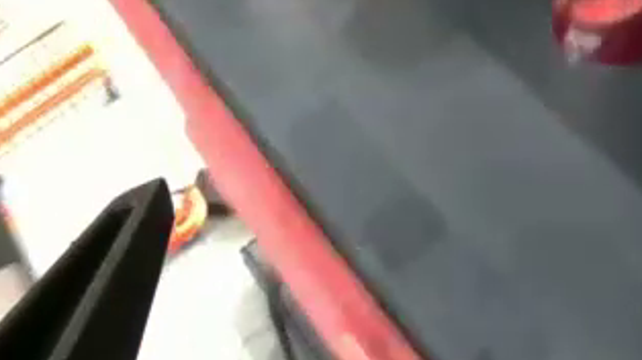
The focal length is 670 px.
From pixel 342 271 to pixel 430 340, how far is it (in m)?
0.059

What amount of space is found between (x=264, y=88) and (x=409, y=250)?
0.144m

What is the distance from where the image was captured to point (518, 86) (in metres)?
0.388

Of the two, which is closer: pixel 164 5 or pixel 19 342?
pixel 19 342

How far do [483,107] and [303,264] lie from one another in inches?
5.43

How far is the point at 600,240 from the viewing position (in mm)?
326

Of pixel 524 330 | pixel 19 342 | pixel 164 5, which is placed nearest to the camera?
pixel 19 342

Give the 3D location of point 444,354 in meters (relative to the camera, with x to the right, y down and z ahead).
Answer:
(0.059, 0.084, 0.312)

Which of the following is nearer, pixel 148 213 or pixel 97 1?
pixel 148 213

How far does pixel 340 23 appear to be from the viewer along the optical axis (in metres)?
0.440

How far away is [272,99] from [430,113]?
0.318ft

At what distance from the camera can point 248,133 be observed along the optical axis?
1.343ft

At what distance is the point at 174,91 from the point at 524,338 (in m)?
0.260

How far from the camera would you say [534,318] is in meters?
0.312

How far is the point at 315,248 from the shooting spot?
14.08 inches

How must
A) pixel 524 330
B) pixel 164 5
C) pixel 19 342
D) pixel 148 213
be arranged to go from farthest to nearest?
pixel 164 5 > pixel 524 330 > pixel 148 213 > pixel 19 342

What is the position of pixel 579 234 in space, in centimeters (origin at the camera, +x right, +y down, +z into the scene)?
(13.3, 2.8, 33.1)

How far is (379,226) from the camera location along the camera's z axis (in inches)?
14.03

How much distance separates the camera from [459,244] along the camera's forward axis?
0.341 meters

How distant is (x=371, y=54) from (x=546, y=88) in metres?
0.110

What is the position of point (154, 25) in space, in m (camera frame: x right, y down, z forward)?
(-0.109, -0.102, 0.464)

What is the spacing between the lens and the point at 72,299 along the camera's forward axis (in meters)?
0.096

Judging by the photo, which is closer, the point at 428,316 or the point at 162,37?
the point at 428,316
